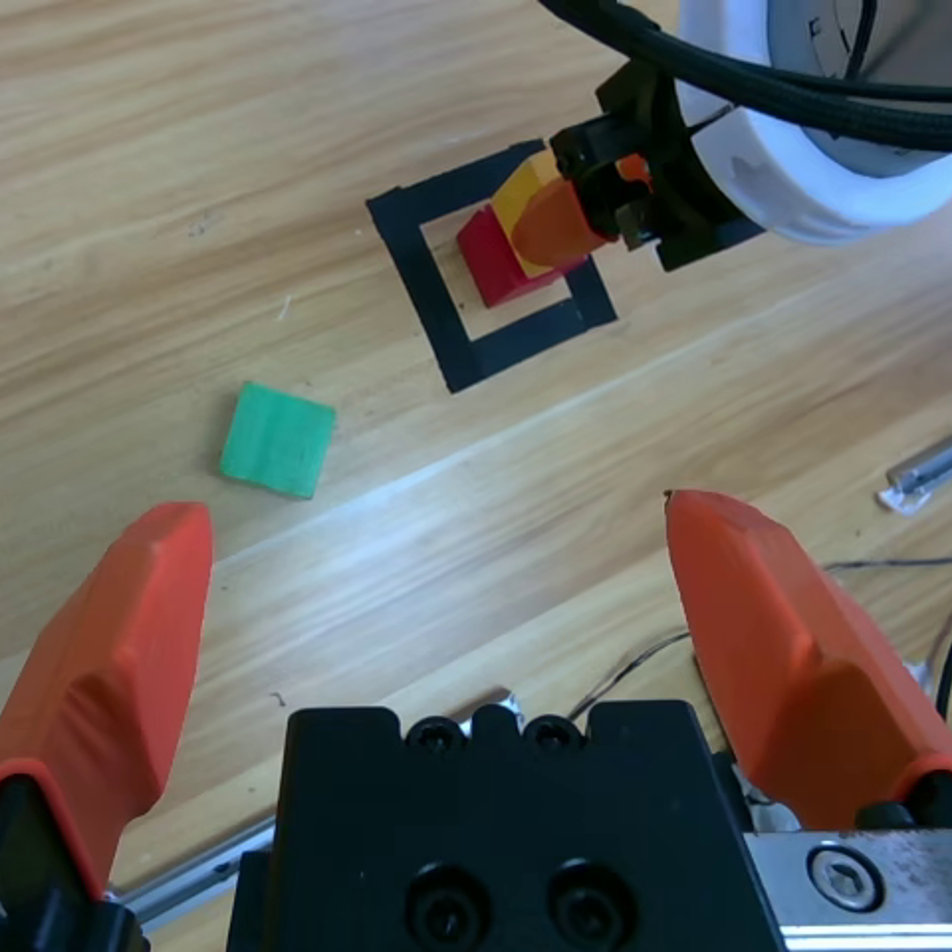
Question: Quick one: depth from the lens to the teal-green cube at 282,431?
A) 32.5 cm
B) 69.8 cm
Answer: A

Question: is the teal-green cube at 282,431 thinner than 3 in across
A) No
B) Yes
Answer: B

